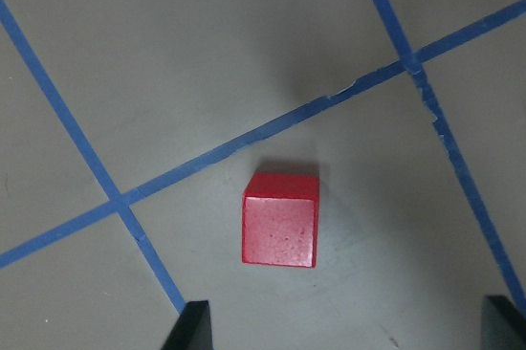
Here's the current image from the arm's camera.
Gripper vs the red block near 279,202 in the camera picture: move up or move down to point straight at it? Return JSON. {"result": "up"}
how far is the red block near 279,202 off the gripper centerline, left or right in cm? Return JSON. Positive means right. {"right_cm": -3.1}
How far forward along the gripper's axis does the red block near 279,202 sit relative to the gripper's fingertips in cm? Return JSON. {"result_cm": 11.8}
